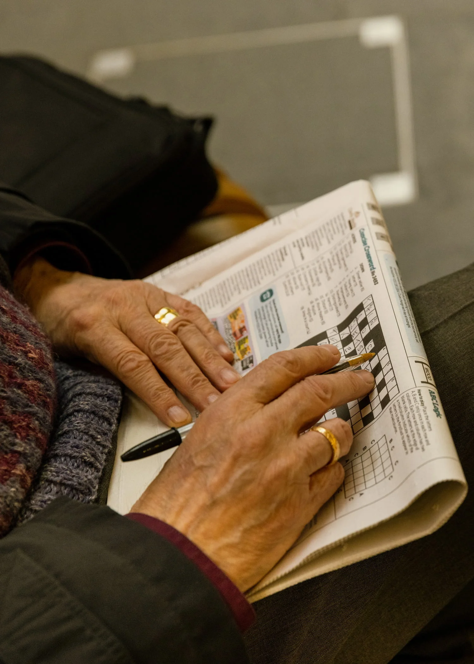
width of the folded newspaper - 201 millimetres
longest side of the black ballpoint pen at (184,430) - 152 millimetres
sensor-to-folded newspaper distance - 537 millimetres
